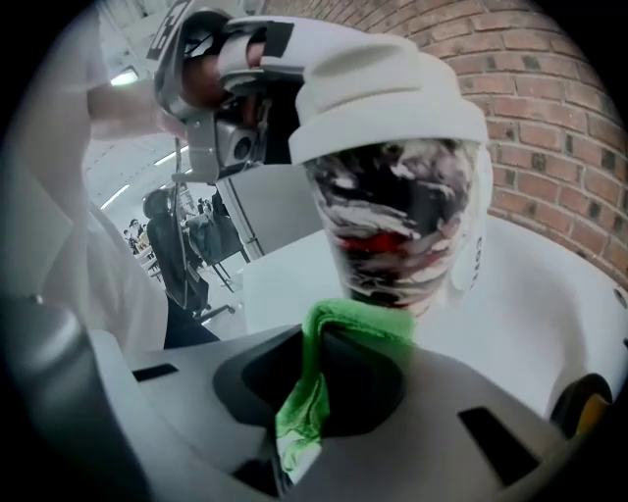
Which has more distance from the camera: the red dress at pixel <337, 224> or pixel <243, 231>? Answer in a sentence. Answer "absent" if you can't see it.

absent

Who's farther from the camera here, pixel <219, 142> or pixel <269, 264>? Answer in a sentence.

Pixel <269, 264> is more distant.

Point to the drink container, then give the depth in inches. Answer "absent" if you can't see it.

<402, 197>, 2 inches

